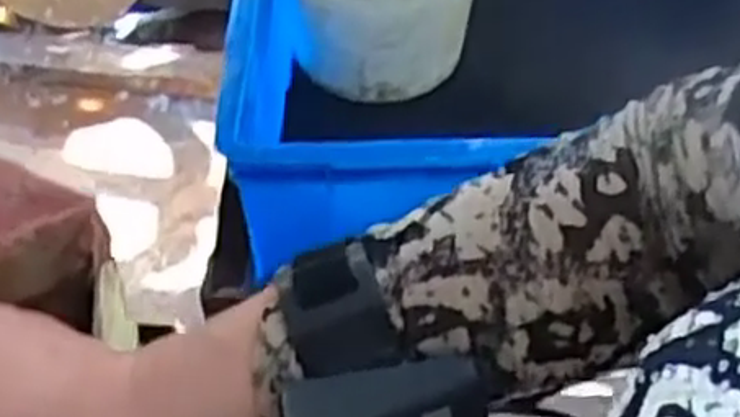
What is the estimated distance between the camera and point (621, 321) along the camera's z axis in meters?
0.389

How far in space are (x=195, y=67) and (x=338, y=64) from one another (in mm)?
1011

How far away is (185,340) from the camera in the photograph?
0.413m

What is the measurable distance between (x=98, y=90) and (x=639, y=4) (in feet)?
3.496

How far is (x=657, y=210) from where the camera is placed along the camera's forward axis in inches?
14.54

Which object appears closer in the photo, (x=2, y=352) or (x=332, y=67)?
(x=2, y=352)

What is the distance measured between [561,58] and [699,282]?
0.671m

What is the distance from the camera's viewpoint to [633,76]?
1041mm

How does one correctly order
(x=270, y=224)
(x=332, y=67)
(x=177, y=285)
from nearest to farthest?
(x=270, y=224)
(x=332, y=67)
(x=177, y=285)

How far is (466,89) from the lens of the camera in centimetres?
103.9

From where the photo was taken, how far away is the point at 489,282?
38.5 cm

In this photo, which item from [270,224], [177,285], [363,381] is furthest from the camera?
[177,285]

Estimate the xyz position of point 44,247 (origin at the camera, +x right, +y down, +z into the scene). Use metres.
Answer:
(-0.146, 0.017, 0.493)

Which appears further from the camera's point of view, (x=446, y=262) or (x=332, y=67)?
(x=332, y=67)

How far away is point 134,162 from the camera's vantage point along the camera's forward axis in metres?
1.734

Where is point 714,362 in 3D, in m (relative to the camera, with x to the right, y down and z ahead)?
(0.078, 0.035, 0.255)

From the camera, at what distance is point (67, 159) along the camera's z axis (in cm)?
173.2

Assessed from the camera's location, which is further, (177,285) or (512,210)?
(177,285)

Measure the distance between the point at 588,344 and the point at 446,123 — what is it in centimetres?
68.4

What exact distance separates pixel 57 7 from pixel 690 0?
1002 millimetres

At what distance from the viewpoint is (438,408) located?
1.214 ft

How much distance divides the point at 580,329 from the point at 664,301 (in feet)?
0.099

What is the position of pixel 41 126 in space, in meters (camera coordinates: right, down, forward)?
(-0.528, -0.132, 1.759)
